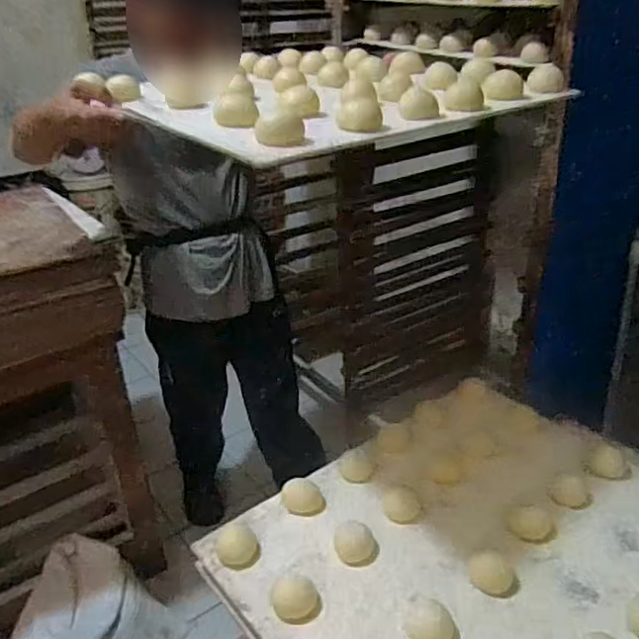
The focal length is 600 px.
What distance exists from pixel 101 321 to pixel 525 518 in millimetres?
996

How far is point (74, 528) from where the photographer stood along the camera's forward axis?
153.3cm

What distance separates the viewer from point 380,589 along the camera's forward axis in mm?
712

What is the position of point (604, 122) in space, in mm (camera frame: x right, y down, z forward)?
(668, -462, 1408)

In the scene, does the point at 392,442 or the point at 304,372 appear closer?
the point at 392,442

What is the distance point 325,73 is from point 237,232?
0.550m

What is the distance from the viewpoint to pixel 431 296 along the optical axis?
2.197 metres

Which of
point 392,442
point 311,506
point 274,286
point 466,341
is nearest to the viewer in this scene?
point 311,506

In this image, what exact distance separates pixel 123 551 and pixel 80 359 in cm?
52.7

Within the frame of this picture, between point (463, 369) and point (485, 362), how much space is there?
8.7 cm

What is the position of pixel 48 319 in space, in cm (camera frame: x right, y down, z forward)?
(-58.4, 0.1, 129.7)

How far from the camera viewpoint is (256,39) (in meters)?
1.433

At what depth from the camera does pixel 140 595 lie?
4.982ft

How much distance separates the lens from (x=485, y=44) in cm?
119.4

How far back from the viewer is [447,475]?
878 millimetres

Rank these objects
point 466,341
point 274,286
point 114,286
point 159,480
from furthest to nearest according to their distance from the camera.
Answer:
point 466,341 > point 159,480 > point 274,286 > point 114,286

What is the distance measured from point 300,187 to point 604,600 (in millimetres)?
2435

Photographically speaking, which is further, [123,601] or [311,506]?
[123,601]

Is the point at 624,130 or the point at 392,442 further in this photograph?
the point at 624,130

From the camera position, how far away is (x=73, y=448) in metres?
1.539

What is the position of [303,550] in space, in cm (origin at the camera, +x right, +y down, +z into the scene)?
(-2.1, 29.5, 76.7)

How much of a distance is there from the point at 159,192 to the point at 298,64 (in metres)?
0.498

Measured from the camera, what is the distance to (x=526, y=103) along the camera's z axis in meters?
0.818
